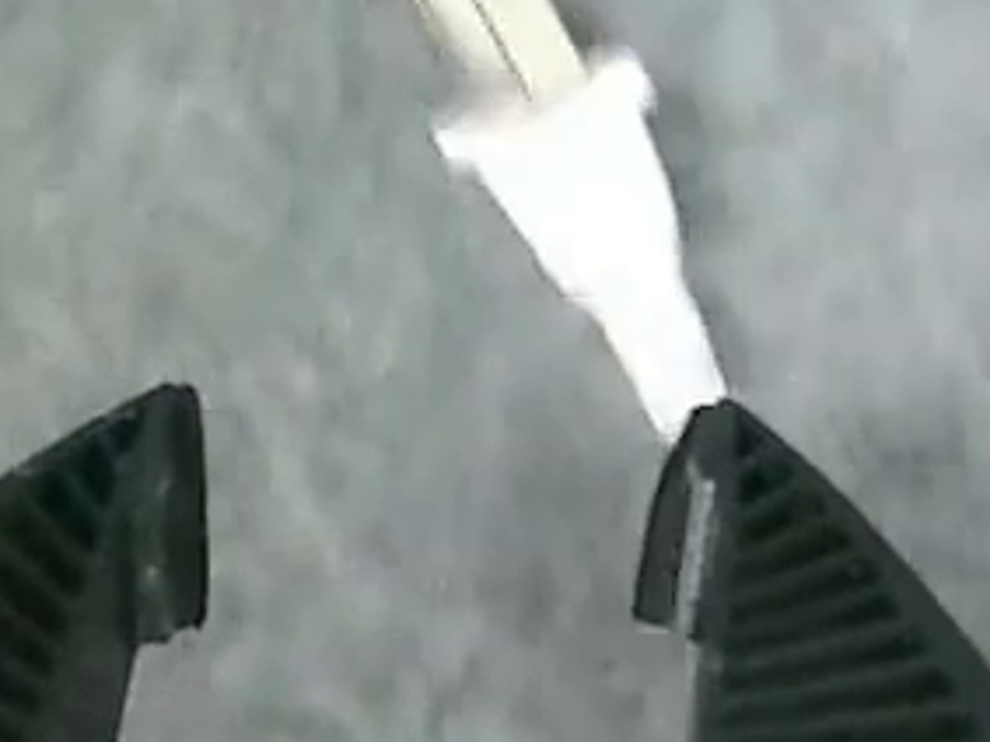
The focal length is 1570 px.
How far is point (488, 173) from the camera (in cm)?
16.5
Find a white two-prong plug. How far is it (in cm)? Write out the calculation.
Position in the image: (564, 162)
Edges: (507, 218), (653, 104)
Size in pixels = √((653 − 507)² + (218 − 104)²) = 185 px
Real size ≈ 1.9 cm
Distance = focal length × real size ÷ size in pixels = 1570 × 1.9 ÷ 185 = 16.1 cm
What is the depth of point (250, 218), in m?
0.17
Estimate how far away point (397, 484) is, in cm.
18.6
